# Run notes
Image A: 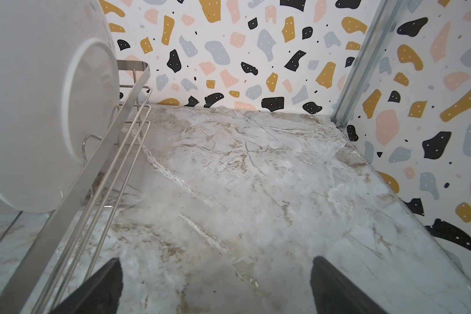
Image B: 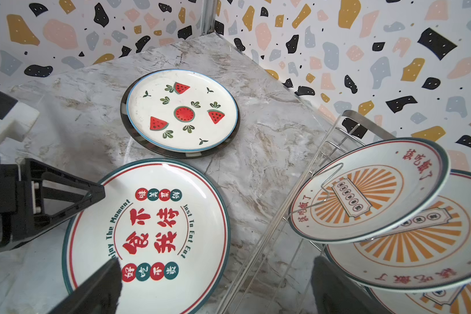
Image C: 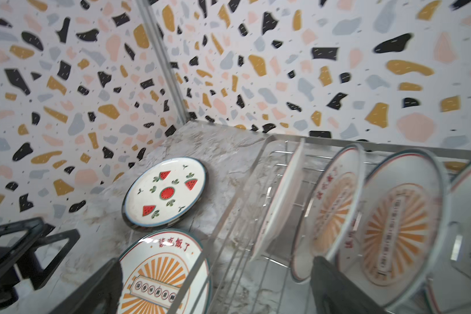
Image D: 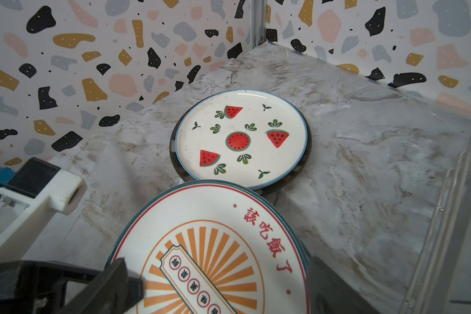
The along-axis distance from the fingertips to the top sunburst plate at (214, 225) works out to 8 cm.
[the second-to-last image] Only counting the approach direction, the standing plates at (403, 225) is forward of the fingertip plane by 9 cm.
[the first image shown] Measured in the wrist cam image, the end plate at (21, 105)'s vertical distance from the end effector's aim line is 6 cm up.
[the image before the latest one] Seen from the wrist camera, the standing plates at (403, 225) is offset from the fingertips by 20 cm to the right.
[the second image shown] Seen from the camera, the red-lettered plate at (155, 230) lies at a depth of 26 cm.
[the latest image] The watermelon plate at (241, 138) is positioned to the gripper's right.
